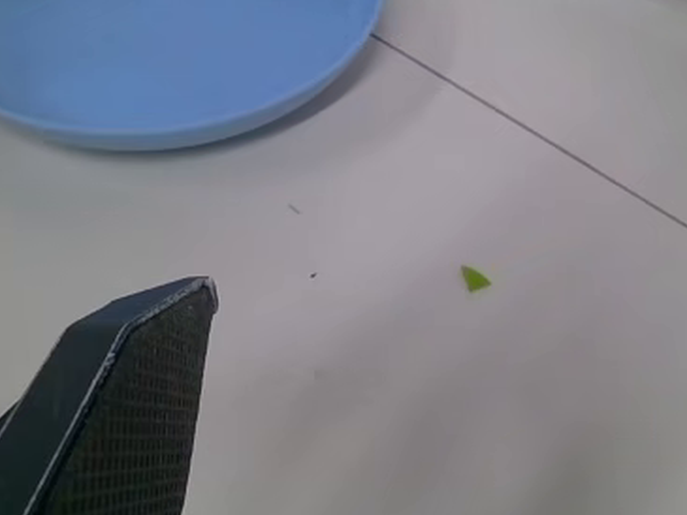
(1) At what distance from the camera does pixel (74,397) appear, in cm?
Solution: ~6.8 centimeters
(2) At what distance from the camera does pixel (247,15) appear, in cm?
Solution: ~34.3 centimeters
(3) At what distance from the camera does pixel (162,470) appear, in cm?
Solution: ~8.1 centimeters
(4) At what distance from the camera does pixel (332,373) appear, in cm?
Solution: ~23.3 centimeters
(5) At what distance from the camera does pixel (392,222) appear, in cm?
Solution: ~28.0 centimeters
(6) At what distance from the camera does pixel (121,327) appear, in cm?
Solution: ~7.8 centimeters
